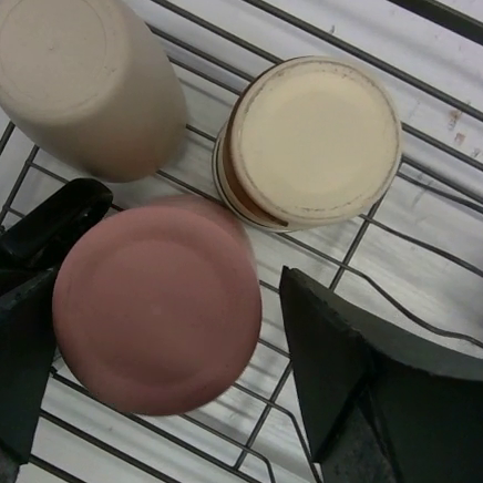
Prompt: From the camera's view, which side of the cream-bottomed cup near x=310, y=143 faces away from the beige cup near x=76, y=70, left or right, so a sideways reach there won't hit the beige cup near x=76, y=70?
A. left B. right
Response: B

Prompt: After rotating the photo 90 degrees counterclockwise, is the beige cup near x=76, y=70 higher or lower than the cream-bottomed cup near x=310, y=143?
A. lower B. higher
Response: A

